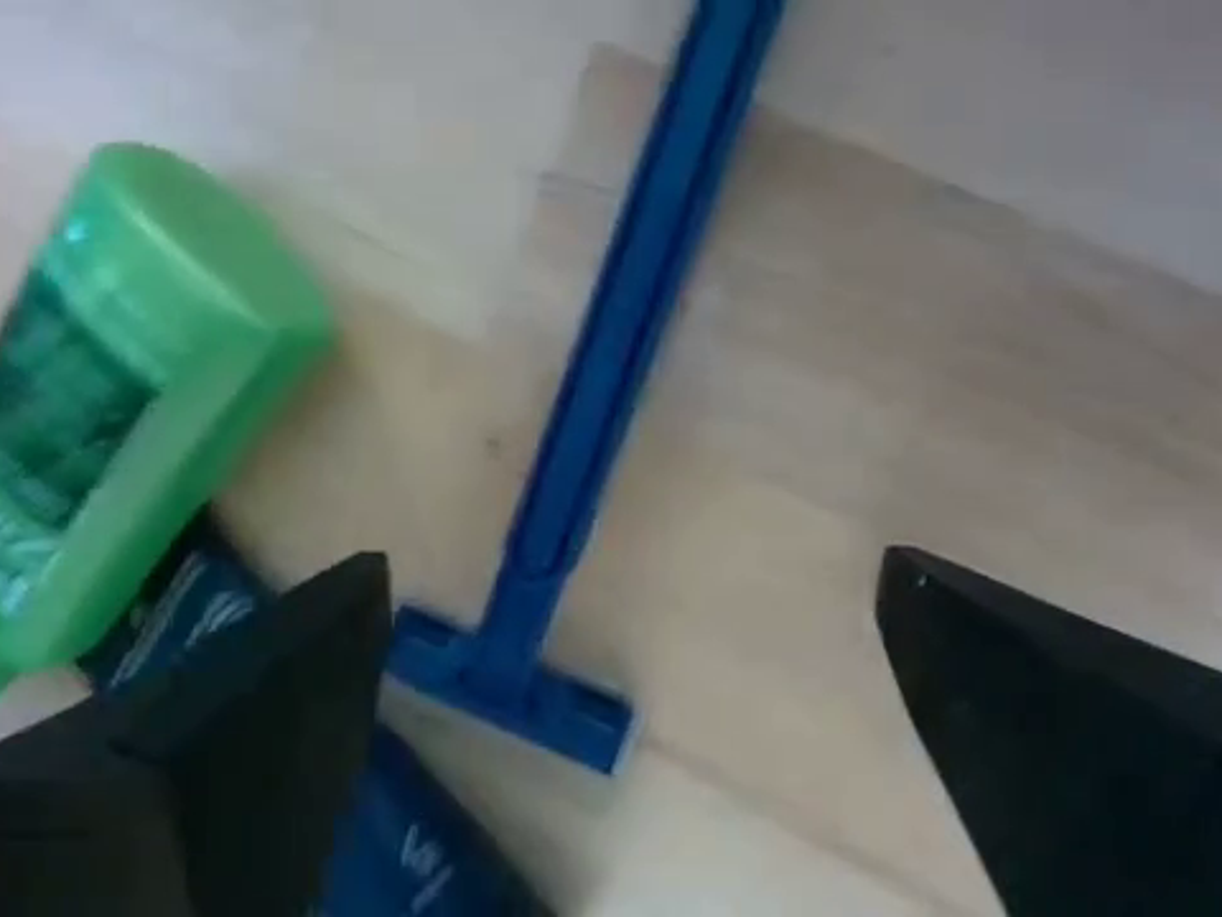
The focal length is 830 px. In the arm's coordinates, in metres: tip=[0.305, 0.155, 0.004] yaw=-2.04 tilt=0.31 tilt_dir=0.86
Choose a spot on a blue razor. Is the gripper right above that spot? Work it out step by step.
Blue razor: at (591, 434)
Going straight down, the gripper lands at: (670, 559)
Gap right in the picture ~ -0.009 m
Gap up in the picture ~ 0.021 m
Picture right, in the arm's axes = (cos(yaw), sin(yaw)) = (cos(-2.04), sin(-2.04)) = (-0.452, -0.892)
Picture up, in the arm's axes = (-sin(yaw), cos(yaw)) = (0.892, -0.452)
Move = gap right * picture right + gap up * picture up = -0.009 * (-0.452, -0.892) + 0.021 * (0.892, -0.452) = (0.023, -0.001) m
Goal = tip + move = (0.305, 0.155) + (0.023, -0.001) = (0.328, 0.154) m
Length of the move = sqrt(0.023**2 + (-0.001)**2) = 0.023 m
Lined up (within 0.02 m)? 0.023 >= 0.02, so no
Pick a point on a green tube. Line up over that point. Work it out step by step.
Green tube: at (72, 421)
Going straight down, the gripper lands at: (670, 559)
Gap right in the picture ~ -0.074 m
Gap up in the picture ~ 0.022 m
Picture right, in the arm's axes = (cos(yaw), sin(yaw)) = (cos(-2.04), sin(-2.04)) = (-0.452, -0.892)
Picture up, in the arm's axes = (-sin(yaw), cos(yaw)) = (0.892, -0.452)
Move = gap right * picture right + gap up * picture up = -0.074 * (-0.452, -0.892) + 0.022 * (0.892, -0.452) = (0.053, 0.056) m
Goal = tip + move = (0.305, 0.155) + (0.053, 0.056) = (0.358, 0.211) m
Length of the move = sqrt(0.053**2 + 0.056**2) = 0.077 m
Lined up to begin with (within 0.02 m)? 0.077 >= 0.02, so no
